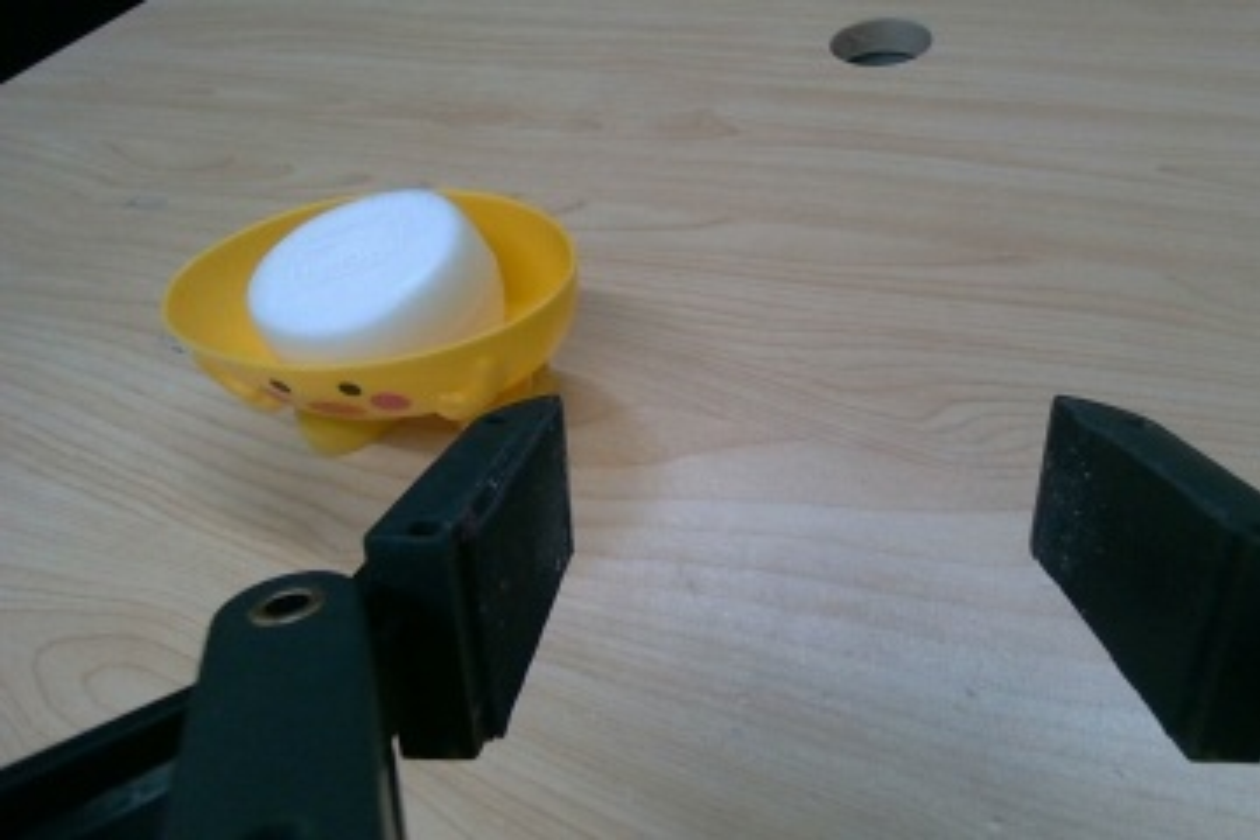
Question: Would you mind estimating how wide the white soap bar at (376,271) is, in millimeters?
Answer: 63

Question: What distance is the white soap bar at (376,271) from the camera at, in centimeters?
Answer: 20.3

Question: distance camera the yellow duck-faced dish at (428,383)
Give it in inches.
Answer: 7.8

